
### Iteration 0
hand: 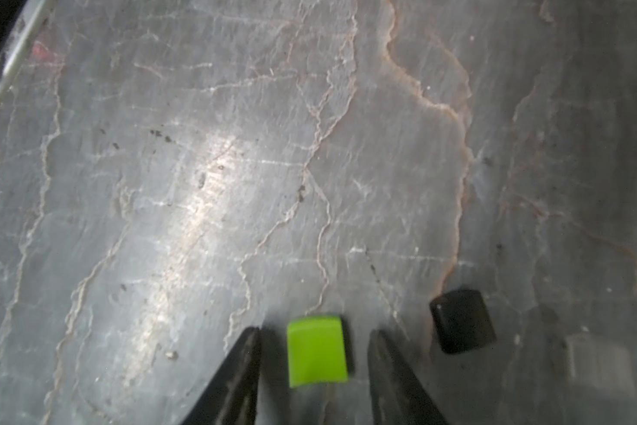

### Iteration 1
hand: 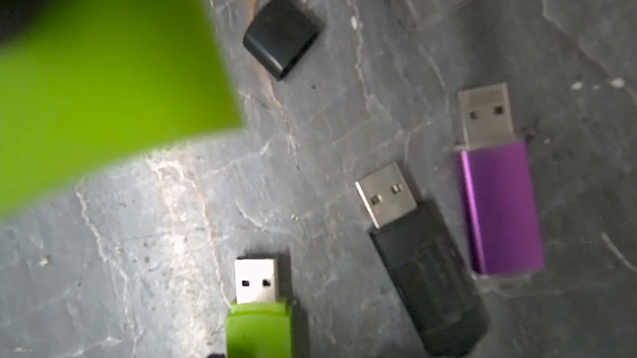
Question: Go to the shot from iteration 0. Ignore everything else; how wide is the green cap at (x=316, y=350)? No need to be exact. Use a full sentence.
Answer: To grasp the green cap at (x=316, y=350), the gripper must open about 2 centimeters.

